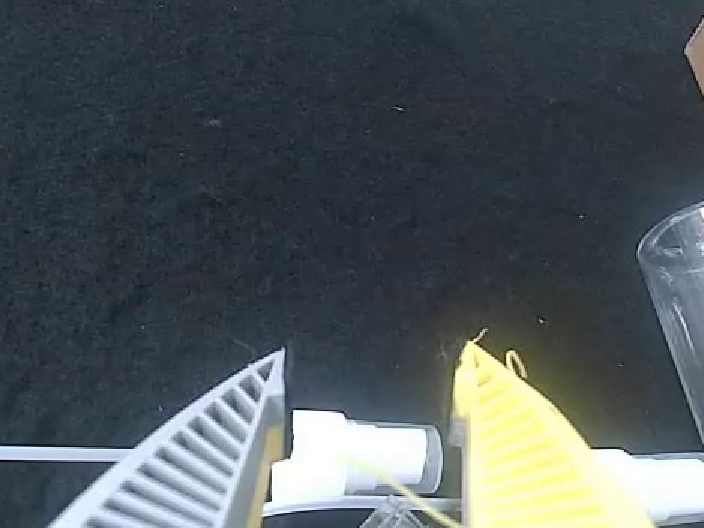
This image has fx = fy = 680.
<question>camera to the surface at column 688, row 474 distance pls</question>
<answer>roughly 21.4 centimeters</answer>
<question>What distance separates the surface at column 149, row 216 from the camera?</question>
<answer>roughly 29.1 centimeters</answer>
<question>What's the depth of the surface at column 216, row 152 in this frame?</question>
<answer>roughly 31.5 centimeters</answer>
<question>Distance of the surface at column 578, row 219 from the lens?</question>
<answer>roughly 30.6 centimeters</answer>
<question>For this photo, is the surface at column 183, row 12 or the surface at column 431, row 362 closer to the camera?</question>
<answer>the surface at column 431, row 362</answer>
